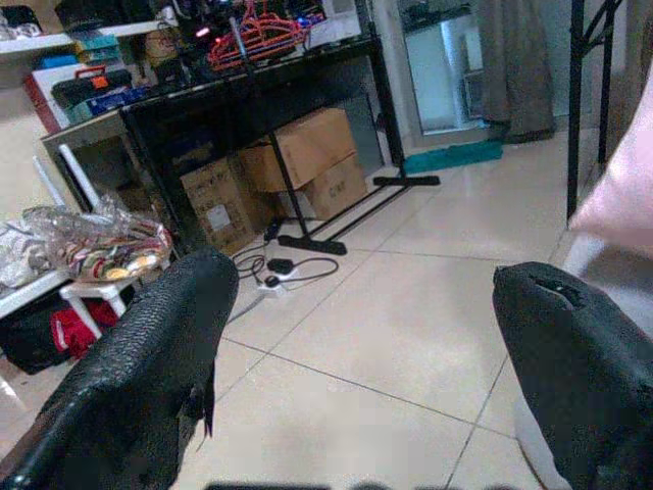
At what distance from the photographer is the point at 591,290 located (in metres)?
0.076

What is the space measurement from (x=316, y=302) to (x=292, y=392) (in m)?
0.347

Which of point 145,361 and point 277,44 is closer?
point 145,361

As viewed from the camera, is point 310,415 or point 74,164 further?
point 74,164

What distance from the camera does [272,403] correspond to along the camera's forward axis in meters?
0.936

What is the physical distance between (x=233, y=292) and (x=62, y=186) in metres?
1.846

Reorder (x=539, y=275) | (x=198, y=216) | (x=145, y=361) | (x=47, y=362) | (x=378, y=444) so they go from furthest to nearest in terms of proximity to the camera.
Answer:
(x=198, y=216) → (x=47, y=362) → (x=378, y=444) → (x=539, y=275) → (x=145, y=361)

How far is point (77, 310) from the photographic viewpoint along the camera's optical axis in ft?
4.143

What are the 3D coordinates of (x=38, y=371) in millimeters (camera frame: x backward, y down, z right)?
(-1336, 411, -951)

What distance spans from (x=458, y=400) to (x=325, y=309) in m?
0.486

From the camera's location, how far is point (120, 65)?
1.604m

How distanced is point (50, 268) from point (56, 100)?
60.9 cm

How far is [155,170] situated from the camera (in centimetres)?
121.0

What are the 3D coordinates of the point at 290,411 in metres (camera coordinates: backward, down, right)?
(-0.901, 0.364, -0.091)

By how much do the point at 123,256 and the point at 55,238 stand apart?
0.196 metres

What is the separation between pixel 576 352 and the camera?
2.79 inches

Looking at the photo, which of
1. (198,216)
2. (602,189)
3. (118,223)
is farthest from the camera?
(198,216)

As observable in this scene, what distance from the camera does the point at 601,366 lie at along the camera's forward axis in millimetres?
66

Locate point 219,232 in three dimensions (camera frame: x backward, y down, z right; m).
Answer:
(-1.696, -0.047, -0.457)

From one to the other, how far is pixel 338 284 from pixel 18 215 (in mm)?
1225

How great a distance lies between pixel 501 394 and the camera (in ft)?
2.620

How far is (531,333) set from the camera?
0.086 m

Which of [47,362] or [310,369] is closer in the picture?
[310,369]
